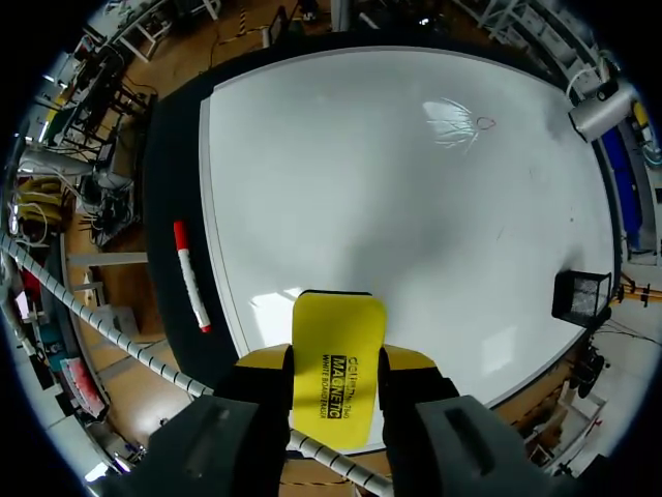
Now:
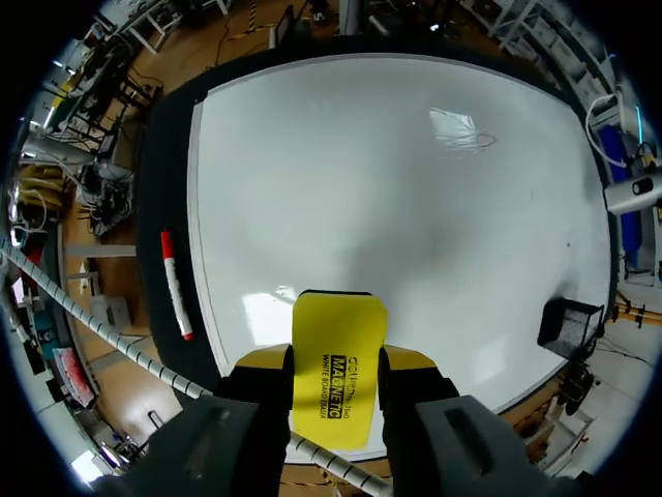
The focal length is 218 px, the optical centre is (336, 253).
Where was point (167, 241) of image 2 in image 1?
[180, 232]
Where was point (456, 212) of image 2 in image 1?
[460, 189]
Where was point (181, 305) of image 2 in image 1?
[197, 296]
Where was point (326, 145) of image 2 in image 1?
[336, 133]
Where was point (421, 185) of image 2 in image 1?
[426, 166]
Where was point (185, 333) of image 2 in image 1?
[203, 326]
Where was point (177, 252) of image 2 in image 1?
[191, 242]
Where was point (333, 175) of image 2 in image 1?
[345, 160]
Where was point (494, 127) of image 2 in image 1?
[488, 112]
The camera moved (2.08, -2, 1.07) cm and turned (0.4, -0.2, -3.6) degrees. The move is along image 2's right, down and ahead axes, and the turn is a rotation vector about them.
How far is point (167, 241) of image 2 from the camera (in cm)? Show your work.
Match in image 1: (180, 232)
Lens distortion: too large to triangulate
Depth by eye ≈ 21.8 cm
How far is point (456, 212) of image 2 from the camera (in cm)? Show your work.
Match in image 1: (460, 189)
Lens distortion: too large to triangulate
Depth by eye ≈ 21.4 cm
